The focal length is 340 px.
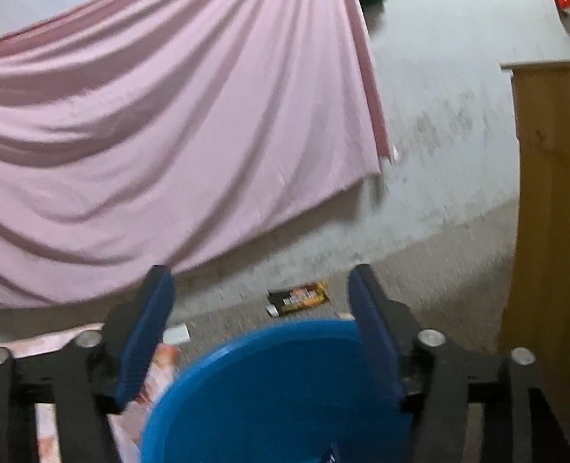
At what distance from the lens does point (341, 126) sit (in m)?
1.081

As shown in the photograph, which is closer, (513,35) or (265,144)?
(265,144)

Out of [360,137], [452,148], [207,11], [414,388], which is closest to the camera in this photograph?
[414,388]

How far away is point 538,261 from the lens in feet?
1.799

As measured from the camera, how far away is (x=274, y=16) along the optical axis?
0.931 metres

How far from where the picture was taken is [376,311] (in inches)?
3.72

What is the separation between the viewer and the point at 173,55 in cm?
88.2

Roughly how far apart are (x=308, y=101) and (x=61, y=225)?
911 mm

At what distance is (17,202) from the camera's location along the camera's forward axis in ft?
2.767

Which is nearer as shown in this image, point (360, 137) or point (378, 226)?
point (360, 137)

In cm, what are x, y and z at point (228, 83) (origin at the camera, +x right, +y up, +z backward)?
(-17.5, 46.7, -97.3)

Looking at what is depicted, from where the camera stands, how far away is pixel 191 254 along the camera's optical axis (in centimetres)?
106.4

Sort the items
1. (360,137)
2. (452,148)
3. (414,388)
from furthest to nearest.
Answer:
1. (452,148)
2. (360,137)
3. (414,388)

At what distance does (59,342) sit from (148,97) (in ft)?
2.676

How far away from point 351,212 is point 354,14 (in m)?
0.736

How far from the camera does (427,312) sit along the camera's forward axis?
3.283 ft

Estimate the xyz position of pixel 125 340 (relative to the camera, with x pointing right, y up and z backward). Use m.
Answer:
(-0.039, -0.029, -0.075)

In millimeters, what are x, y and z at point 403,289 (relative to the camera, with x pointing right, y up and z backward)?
(431, -217, -1151)

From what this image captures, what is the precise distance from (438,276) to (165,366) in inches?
42.11

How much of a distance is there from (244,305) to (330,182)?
1.838 ft

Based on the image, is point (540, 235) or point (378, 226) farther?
point (378, 226)

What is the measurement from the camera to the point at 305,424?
1.332 feet

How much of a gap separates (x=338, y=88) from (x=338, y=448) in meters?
1.013
